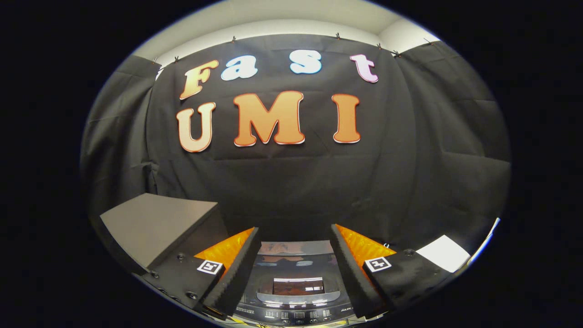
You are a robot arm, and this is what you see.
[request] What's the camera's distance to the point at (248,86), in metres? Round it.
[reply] Somewhere near 0.72 m.
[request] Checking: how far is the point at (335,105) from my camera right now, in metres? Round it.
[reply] It's about 0.74 m away.
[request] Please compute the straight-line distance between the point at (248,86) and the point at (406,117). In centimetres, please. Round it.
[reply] Straight line: 106 cm.
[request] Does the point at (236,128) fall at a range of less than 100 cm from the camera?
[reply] Yes
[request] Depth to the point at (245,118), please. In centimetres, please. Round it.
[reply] It's about 73 cm away.
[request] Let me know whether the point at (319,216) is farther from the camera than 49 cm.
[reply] Yes
